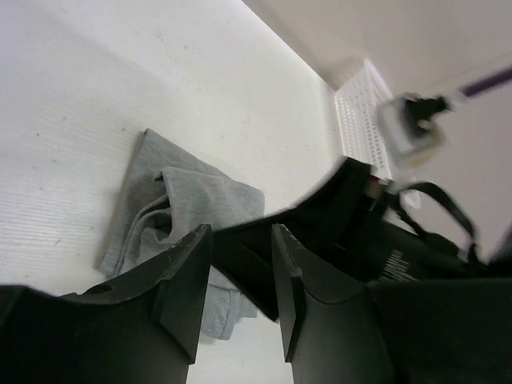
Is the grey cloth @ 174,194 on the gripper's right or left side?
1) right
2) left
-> 2
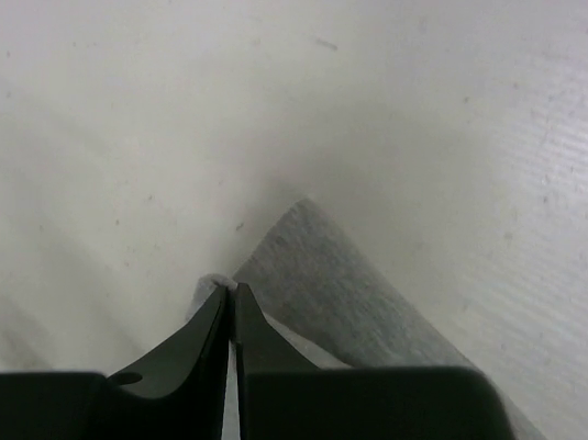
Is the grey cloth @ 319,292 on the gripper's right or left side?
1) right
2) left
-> 1
